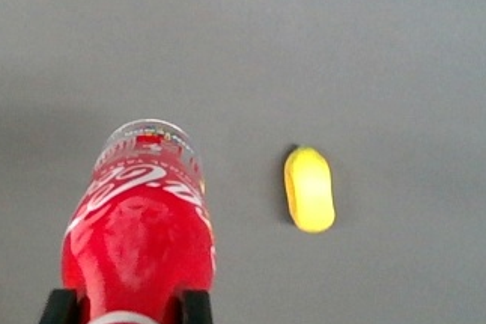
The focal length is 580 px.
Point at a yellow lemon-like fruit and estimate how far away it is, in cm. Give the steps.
Position in the image: (306, 168)
Edges: (304, 149), (313, 233)
Size in the image = sqrt((313 - 304)^2 + (233 - 149)^2) = 84 px
Real size: about 8.2 cm
Distance = focal length * real size / size in the image = 580 * 8.2 / 84 = 56.6 cm
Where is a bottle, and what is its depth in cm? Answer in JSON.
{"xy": [139, 243], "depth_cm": 16.5}
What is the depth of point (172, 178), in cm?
20.3
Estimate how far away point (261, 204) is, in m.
0.604
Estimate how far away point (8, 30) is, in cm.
56.0
